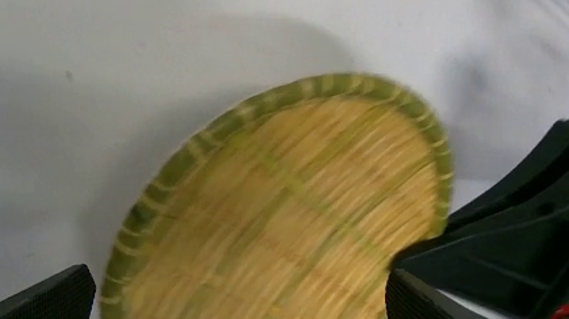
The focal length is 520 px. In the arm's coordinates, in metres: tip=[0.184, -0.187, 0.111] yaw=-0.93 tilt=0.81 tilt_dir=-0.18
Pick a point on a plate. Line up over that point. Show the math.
Plate: at (279, 236)
Spot straight below the gripper: (156, 221)
Offset right in the image ~ 0.061 m
Offset up in the image ~ -0.022 m
Image right, in the arm's axes = (cos(yaw), sin(yaw)) = (cos(-0.93), sin(-0.93)) = (0.598, -0.802)
Image up, in the arm's axes = (-sin(yaw), cos(yaw)) = (0.802, 0.598)
Move = offset right * image right + offset up * image up = 0.061 * (0.598, -0.802) + (-0.022) * (0.802, 0.598) = (0.019, -0.062) m
Target = tip + move = (0.184, -0.187) + (0.019, -0.062) = (0.203, -0.249) m
Distance to move = sqrt(0.019**2 + (-0.062)**2) = 0.065 m
Lined up to begin with (within 0.02 m)? 0.065 >= 0.02, so no
